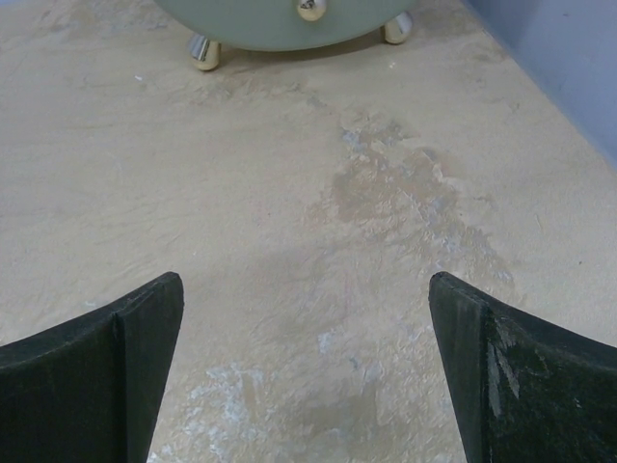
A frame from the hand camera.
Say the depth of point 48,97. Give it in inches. approximately 12.1 inches
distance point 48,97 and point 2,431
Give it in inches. approximately 12.3 inches
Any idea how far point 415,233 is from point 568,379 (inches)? approximately 7.0 inches
